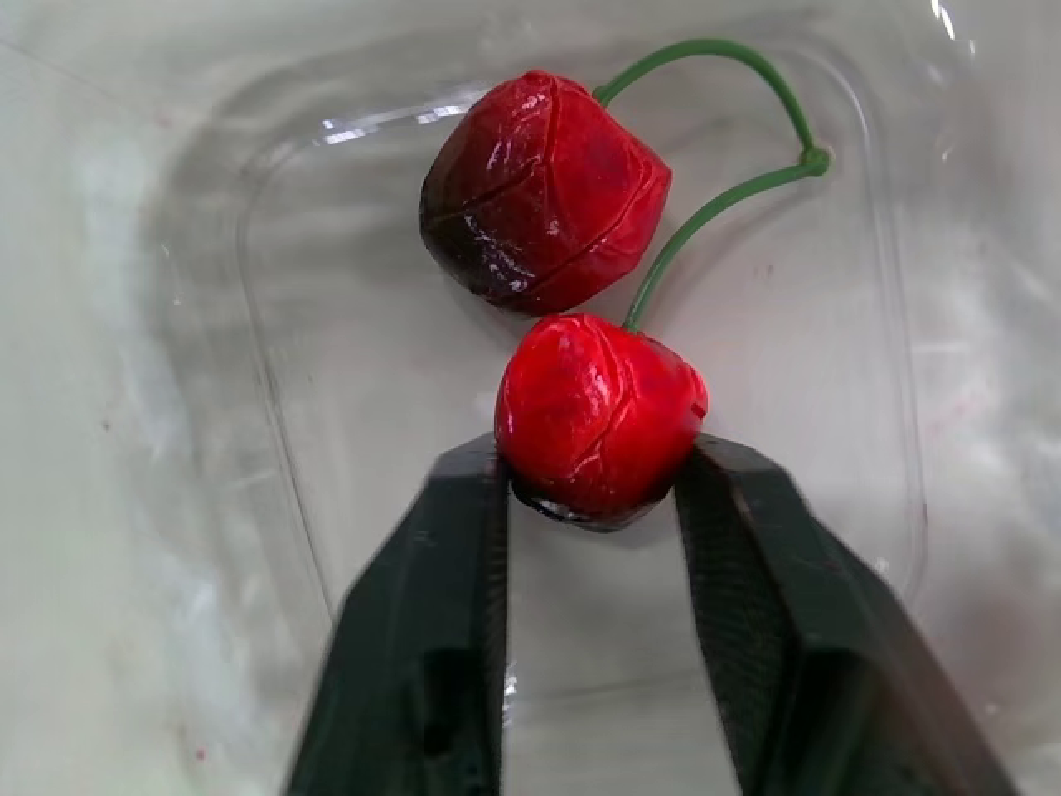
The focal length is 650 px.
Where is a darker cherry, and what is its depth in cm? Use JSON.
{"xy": [541, 189], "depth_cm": 8.4}
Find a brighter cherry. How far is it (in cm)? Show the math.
Pixel: (602, 412)
Endpoints: (553, 517), (631, 332)
Span in the image = sqrt((631 - 553)**2 + (517 - 332)**2) = 201 px
Physical span ~ 2.7 cm
Depth = focal length * physical span / span in the image = 650 * 2.7 / 201 = 8.7 cm
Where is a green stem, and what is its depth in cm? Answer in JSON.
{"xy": [718, 203], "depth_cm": 10.3}
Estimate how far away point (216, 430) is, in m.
0.11
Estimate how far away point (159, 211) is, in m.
0.10
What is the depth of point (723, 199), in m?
0.10
